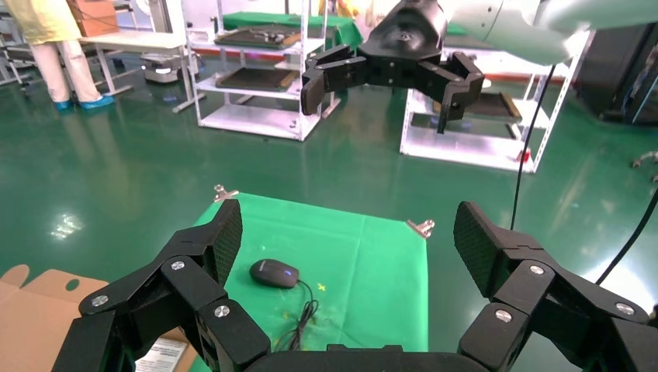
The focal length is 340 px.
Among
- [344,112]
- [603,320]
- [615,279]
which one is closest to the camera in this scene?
[603,320]

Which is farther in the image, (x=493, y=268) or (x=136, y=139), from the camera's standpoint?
(x=136, y=139)

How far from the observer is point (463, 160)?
234.2 cm

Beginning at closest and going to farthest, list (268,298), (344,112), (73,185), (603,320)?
1. (603,320)
2. (268,298)
3. (73,185)
4. (344,112)

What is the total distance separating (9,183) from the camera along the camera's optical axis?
2098mm

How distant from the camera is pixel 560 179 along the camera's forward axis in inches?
85.01

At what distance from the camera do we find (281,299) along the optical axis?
64.6cm

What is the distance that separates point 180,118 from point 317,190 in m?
1.558

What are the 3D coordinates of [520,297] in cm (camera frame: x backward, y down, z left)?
(-9.2, 3.0, -5.2)

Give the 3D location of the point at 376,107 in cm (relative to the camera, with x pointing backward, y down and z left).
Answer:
(-310.6, -76.3, -43.2)

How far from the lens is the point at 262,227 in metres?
0.804

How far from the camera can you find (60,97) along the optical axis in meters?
3.022

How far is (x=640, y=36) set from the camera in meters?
2.698

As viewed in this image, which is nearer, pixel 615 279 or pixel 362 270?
pixel 362 270

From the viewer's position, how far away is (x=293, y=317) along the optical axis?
0.616 m

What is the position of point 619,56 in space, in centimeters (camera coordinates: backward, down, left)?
(-289.9, -116.2, -250.9)

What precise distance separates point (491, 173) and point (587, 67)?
2.122 m

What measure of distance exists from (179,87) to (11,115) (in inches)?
54.35

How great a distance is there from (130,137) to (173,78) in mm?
1331

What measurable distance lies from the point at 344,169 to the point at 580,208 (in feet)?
4.628

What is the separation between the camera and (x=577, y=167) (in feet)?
7.477

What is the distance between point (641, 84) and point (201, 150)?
3562 millimetres
